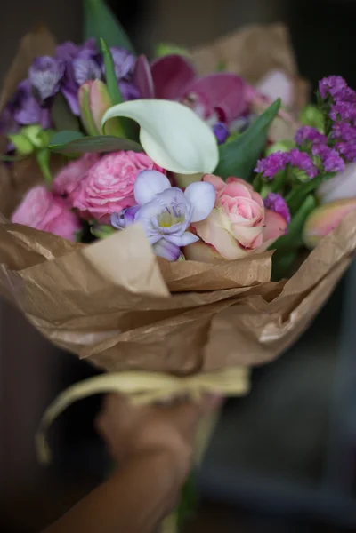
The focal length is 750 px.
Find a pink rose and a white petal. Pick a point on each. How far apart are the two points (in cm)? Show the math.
Pink rose: at (235, 223), depth: about 47.5 cm
White petal: at (171, 135), depth: about 50.4 cm
Gap in the image plane: about 7.4 cm
Depth gap = 50.4 - 47.5 = 2.9 cm
Distance = sqrt(gap in the image plane^2 + depth gap^2) = sqrt(7.4^2 + 2.9^2) = 7.9 cm
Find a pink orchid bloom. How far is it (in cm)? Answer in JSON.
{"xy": [192, 87], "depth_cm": 57.1}
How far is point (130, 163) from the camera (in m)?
0.493
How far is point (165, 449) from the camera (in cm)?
64.6
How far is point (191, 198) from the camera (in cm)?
47.1
